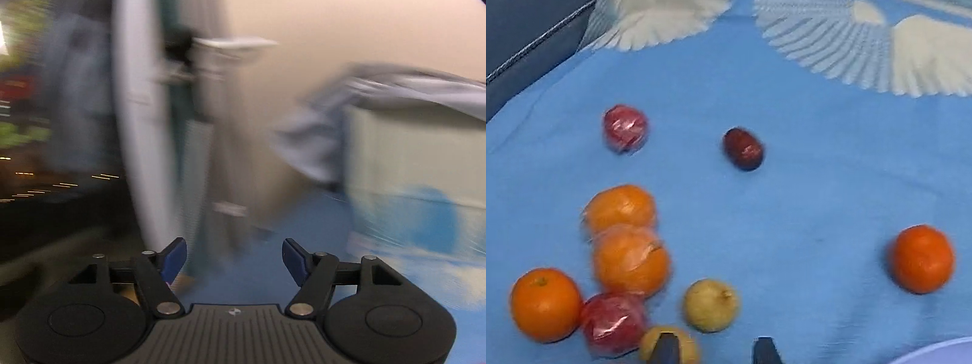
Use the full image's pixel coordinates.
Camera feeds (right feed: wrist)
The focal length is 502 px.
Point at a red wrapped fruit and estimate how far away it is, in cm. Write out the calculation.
Location: (614, 322)
Opposite edges: (581, 324), (648, 324)
Apparent size = 648 − 581 = 67 px
Physical size ≈ 3.2 cm
Depth = focal length × physical size / apparent size = 502 × 3.2 / 67 = 24.0 cm
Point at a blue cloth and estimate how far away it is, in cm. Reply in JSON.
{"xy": [856, 184], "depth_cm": 31.4}
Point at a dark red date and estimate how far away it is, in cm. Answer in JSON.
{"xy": [743, 149], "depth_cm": 32.2}
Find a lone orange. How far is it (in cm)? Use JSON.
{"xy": [921, 259], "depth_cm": 24.9}
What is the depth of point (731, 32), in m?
0.471
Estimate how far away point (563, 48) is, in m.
0.459
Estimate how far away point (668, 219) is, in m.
0.303
